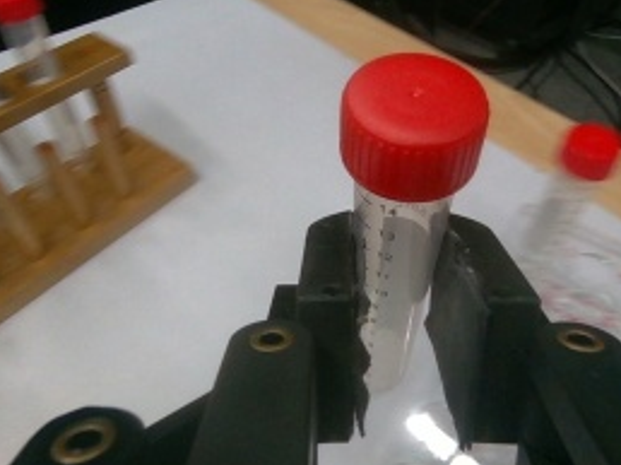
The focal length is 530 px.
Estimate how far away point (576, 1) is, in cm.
145.1
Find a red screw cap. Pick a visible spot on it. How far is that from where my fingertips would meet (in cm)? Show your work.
Where the fingertips would meet: pixel (384, 261), depth ≈ 11.2 cm
Red screw cap: pixel (593, 143), depth ≈ 18.1 cm
Forward = object depth - fingertip depth = 18.1 - 11.2 = 6.9 cm
Right of the fingertips ≈ 7.8 cm
Down from the fingertips ≈ -3.7 cm
Straight-line distance = √(forward² + right² + down²) = √(6.9² + 7.8² + (-3.7)²) = 11.1 cm
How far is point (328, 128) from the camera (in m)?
0.390
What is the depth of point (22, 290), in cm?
27.4
